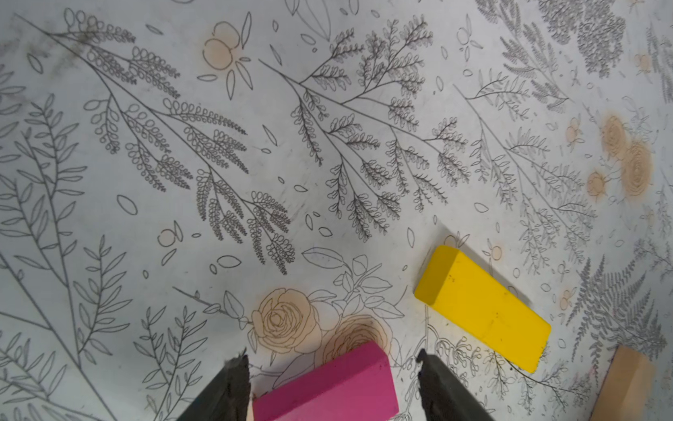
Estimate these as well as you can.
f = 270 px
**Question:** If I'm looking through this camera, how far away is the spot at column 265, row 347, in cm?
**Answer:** 11.4

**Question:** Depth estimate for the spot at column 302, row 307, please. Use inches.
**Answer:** 4.7

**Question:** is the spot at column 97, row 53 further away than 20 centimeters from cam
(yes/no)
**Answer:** No

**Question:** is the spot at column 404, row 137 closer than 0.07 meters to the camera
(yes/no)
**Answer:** No

